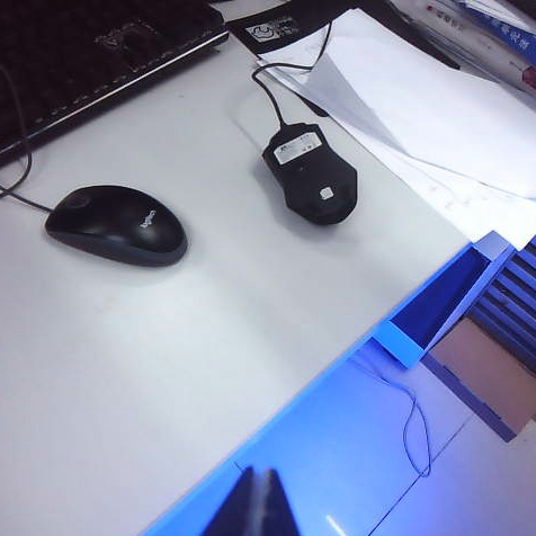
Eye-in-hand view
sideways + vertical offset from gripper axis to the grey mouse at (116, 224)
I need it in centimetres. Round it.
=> 14 cm to the left, then 8 cm down.
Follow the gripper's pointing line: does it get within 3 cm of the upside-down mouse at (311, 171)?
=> No.
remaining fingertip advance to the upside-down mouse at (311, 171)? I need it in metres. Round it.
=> 0.39 m.
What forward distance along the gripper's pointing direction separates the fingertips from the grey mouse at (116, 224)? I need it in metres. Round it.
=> 0.30 m.
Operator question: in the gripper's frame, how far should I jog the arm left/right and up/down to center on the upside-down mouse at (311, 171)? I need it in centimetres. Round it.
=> 1 cm to the right, then 7 cm down.
